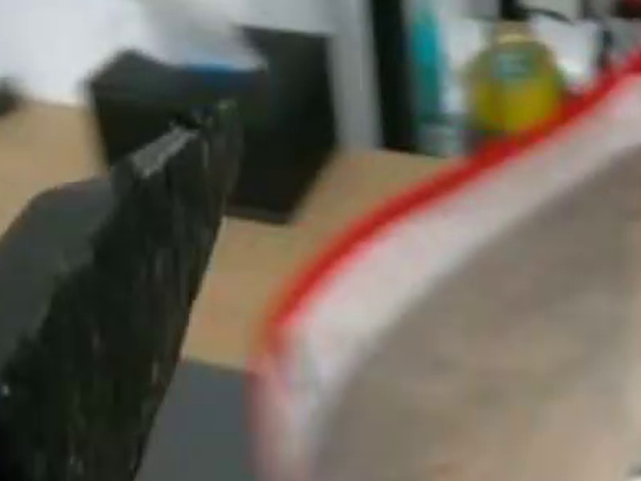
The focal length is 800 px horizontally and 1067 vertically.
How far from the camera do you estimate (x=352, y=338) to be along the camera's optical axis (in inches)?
9.32

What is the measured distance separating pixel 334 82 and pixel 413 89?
8.08 inches

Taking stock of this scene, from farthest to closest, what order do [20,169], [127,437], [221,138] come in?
[20,169] > [221,138] > [127,437]

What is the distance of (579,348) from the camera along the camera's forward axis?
0.297 meters

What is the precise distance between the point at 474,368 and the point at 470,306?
1.9 cm

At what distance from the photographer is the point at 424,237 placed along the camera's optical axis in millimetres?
247

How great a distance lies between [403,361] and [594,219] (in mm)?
81

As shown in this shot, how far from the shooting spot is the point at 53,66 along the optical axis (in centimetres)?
99.9

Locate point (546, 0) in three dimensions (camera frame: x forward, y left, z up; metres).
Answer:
(1.835, -0.537, 0.431)

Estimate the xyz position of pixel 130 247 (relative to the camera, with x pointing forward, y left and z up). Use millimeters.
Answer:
(102, 22, 0)

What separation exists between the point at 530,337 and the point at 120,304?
208 mm

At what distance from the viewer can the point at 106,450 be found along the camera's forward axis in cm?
9.8

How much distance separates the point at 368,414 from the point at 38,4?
82.7cm

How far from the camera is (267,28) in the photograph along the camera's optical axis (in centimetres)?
88.2

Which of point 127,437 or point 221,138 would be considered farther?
point 221,138

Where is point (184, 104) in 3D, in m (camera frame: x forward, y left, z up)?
(0.756, 0.117, 0.093)

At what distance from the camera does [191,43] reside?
76.5 cm

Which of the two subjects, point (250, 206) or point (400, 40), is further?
point (400, 40)

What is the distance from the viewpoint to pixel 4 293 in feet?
0.299

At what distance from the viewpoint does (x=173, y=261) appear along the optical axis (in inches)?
4.40

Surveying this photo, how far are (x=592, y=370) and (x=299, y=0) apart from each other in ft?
2.241

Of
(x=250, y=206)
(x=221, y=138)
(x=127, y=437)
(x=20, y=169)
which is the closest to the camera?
(x=127, y=437)
